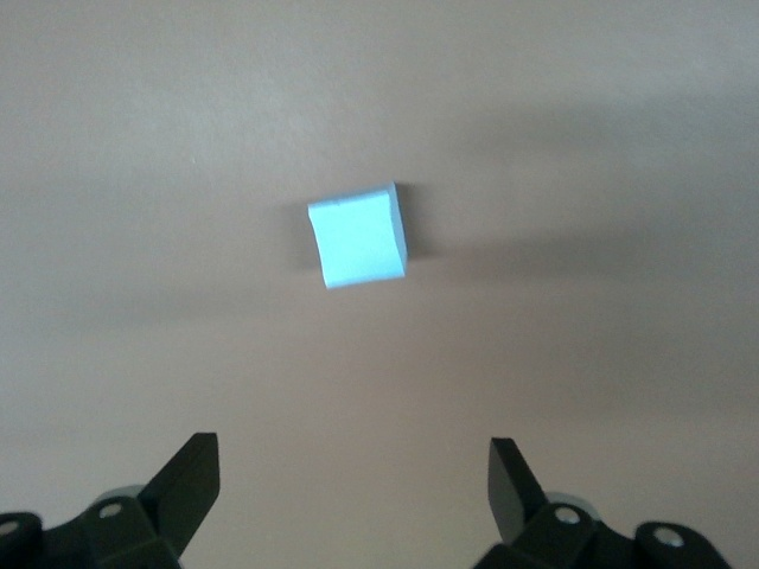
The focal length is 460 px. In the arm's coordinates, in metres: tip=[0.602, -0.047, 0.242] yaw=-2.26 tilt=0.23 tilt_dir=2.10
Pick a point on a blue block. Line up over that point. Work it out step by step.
Blue block: pixel (357, 236)
Spot straight below the gripper: (392, 279)
Gap right in the image ~ -0.019 m
Gap up in the image ~ 0.049 m
Image right, in the arm's axes = (cos(yaw), sin(yaw)) = (cos(-2.26), sin(-2.26)) = (-0.636, -0.772)
Image up, in the arm's axes = (-sin(yaw), cos(yaw)) = (0.772, -0.636)
Move = gap right * image right + gap up * image up = -0.019 * (-0.636, -0.772) + 0.049 * (0.772, -0.636) = (0.050, -0.016) m
New position = tip + move = (0.602, -0.047) + (0.050, -0.016) = (0.652, -0.063) m
Length of the move = sqrt(0.050**2 + (-0.016)**2) = 0.052 m
Lined up before the move (within 0.02 m)? 0.052 >= 0.02, so no
